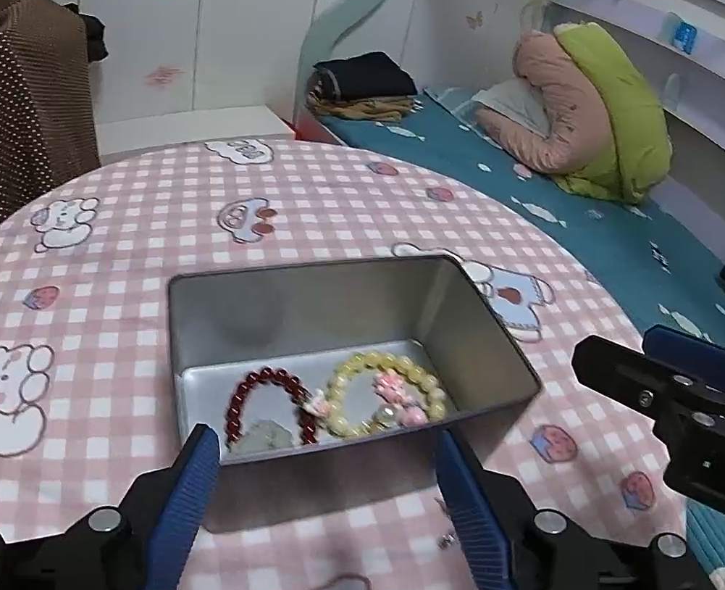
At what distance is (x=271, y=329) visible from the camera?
22.5 centimetres

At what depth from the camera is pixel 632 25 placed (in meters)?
1.295

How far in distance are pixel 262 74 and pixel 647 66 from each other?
1461 mm

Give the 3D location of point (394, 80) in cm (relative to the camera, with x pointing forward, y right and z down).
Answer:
(136.7, 11.6, -71.8)

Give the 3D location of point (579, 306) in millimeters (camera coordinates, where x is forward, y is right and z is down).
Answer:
(340, 181, 7)

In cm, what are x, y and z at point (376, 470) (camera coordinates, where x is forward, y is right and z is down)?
(16.2, 0.6, 6.7)

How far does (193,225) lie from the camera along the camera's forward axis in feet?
1.070

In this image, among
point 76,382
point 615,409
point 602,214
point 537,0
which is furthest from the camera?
point 537,0

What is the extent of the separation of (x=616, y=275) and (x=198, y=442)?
3.643ft

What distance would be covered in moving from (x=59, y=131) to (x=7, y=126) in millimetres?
188

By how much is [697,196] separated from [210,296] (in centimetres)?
180.0

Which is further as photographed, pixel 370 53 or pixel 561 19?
pixel 561 19

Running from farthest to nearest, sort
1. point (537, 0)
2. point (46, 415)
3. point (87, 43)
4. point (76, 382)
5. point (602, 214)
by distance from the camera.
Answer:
1. point (537, 0)
2. point (602, 214)
3. point (87, 43)
4. point (76, 382)
5. point (46, 415)

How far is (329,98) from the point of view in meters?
1.334

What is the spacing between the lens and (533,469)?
0.714 feet

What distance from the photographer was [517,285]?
34.3 centimetres

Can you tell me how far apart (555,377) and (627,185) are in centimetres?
132.2

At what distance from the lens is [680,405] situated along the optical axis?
0.103 metres

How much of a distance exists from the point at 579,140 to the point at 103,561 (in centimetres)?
147.5

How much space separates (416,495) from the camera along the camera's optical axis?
7.75 inches

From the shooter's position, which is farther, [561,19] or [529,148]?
[561,19]

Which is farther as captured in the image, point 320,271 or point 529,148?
point 529,148

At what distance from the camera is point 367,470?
158mm
